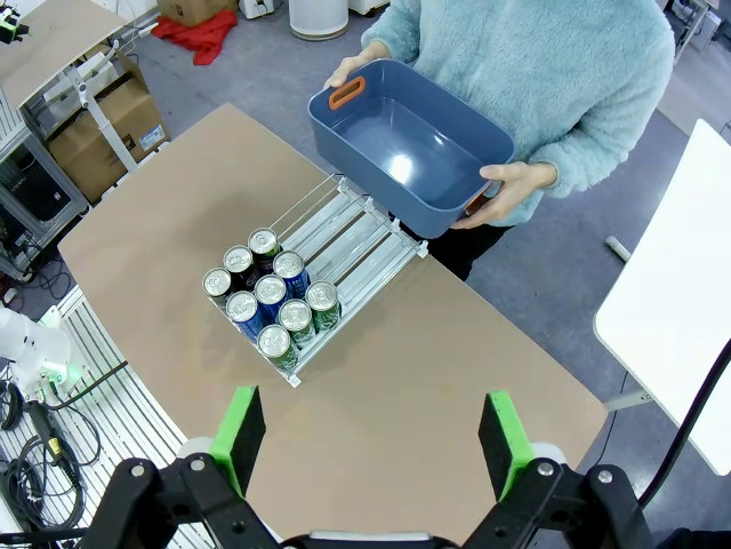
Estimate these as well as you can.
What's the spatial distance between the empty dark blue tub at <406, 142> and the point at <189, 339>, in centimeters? 55.1 centimeters
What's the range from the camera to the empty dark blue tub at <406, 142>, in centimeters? 67.6 centimeters
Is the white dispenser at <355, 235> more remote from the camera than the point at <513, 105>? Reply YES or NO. YES
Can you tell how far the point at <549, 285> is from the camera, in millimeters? 1812 millimeters
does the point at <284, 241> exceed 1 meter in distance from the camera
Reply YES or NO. NO
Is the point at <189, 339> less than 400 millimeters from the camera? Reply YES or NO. NO
